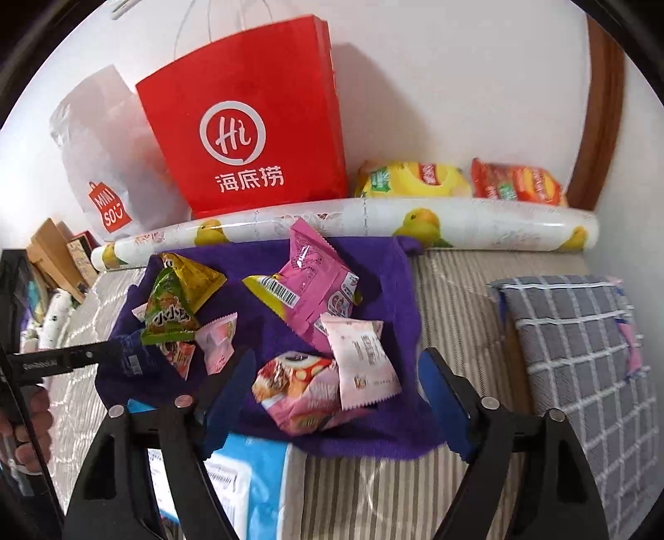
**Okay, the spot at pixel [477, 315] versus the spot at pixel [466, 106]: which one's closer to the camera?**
the spot at pixel [477, 315]

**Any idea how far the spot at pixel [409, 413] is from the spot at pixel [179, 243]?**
0.329 m

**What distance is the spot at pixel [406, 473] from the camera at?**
0.153 m

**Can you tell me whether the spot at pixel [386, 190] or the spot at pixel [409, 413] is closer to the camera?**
the spot at pixel [409, 413]

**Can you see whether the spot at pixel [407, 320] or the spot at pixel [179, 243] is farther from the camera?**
the spot at pixel [179, 243]

